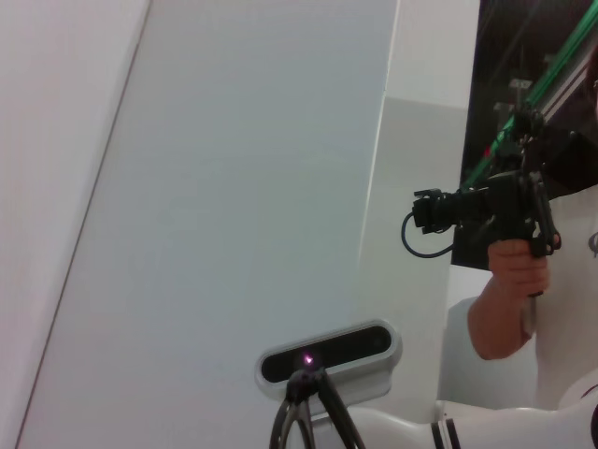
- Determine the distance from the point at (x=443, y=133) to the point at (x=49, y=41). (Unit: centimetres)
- 167.4 centimetres
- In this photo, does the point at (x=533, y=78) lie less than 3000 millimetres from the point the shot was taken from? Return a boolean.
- False
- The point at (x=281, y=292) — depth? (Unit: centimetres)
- 76.3 centimetres
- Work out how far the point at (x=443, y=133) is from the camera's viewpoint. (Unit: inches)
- 83.4 inches
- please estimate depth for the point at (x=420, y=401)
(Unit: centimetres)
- 178.9 centimetres
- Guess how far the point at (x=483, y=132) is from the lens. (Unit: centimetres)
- 545.4 centimetres
